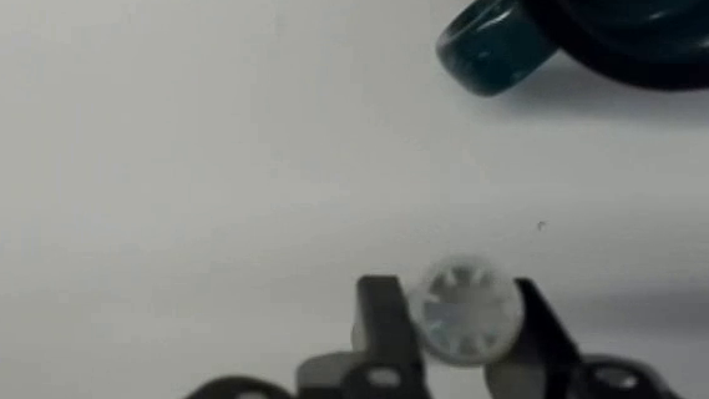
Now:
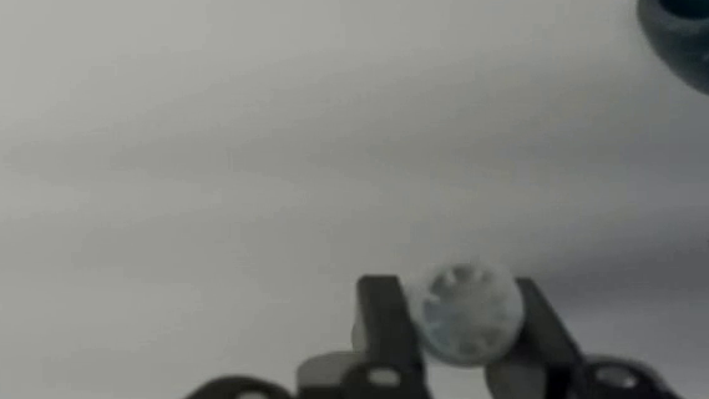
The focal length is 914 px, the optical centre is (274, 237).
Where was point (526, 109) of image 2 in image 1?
[381, 123]
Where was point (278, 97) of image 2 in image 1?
[193, 119]
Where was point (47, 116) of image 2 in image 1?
[25, 138]
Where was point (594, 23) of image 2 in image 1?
[425, 55]
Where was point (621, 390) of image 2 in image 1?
on the gripper
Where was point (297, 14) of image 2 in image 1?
[203, 56]
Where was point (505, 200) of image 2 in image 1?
[372, 197]
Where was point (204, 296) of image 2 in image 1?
[146, 279]
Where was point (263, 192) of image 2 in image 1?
[186, 194]
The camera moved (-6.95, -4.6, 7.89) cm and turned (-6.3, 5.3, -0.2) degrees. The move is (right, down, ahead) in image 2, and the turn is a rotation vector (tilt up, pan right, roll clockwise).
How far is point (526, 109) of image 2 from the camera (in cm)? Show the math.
Same point in image 1: (381, 123)
Lens distortion: small
With the camera's turn undone = (381, 123) rotated by (6.3, -5.3, 0.2) degrees = (298, 20)
Shift in x = 298 - 526 = -228 px
Pixels from centre = 298 - 274 = 24 px
Depth = (focal length · move right - pixels from centre · move ahead) / shift = (914 · (-6.95) - 24 · 7.89) / (-228) = (-6352.3 - 189.36) / (-228) = -6541.66 / (-228) = 28.7 cm
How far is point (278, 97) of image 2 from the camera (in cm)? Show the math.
Same point in image 1: (193, 119)
Lens distortion: small
With the camera's turn undone = (193, 119) rotated by (6.3, -5.3, 0.2) degrees = (105, 12)
Shift in x = 105 - 278 = -173 px
Pixels from centre = 105 - 274 = -169 px
Depth = (focal length · move right - pixels from centre · move ahead) / shift = (914 · (-6.95) - (-169) · 7.89) / (-173) = (-6352.3 - (-1333.41)) / (-173) = -5018.89 / (-173) = 29.0 cm
